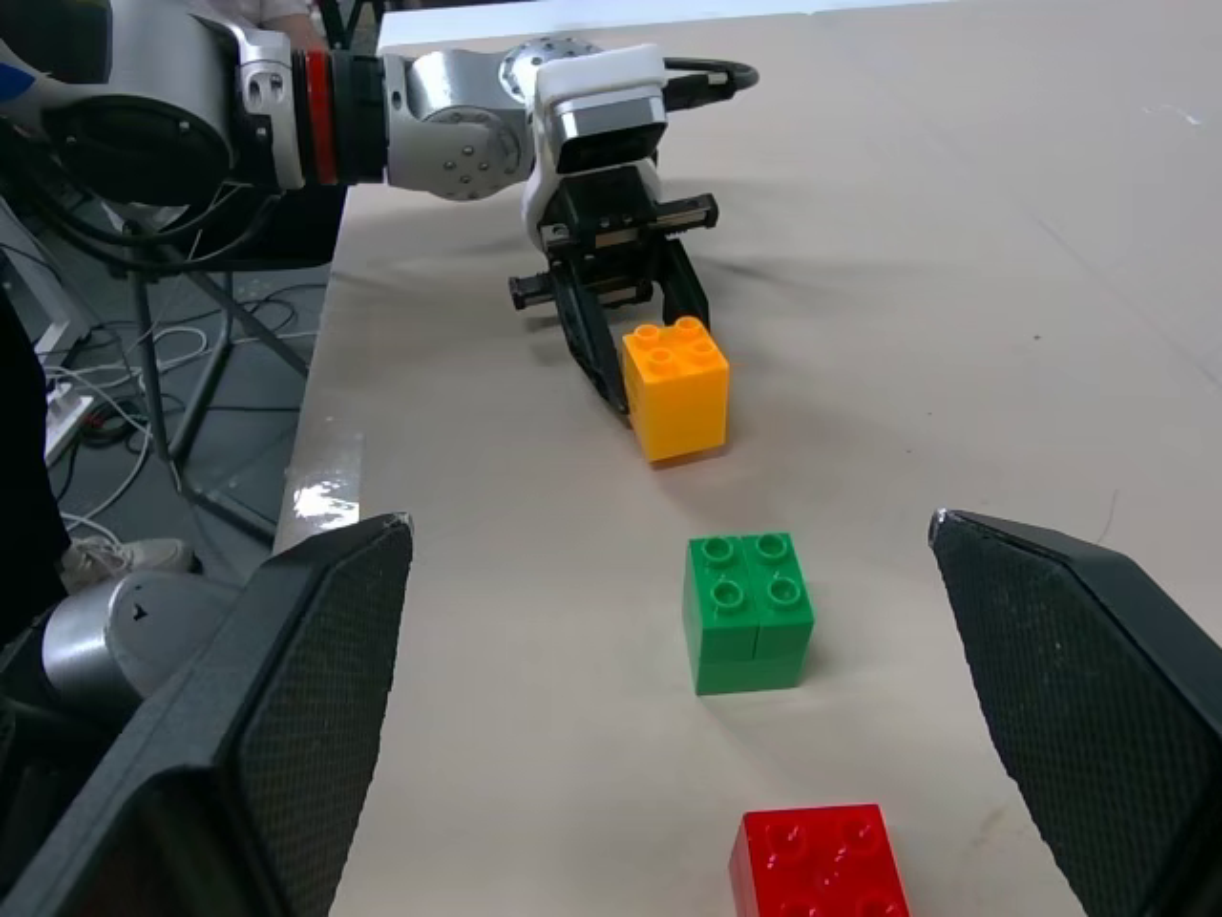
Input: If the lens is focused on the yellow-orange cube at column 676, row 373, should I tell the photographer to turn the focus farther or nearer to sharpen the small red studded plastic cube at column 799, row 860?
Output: nearer
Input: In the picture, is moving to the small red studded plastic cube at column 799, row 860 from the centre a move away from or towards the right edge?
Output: towards
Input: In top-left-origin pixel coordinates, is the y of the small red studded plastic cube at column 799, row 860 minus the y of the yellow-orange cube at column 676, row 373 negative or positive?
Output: positive
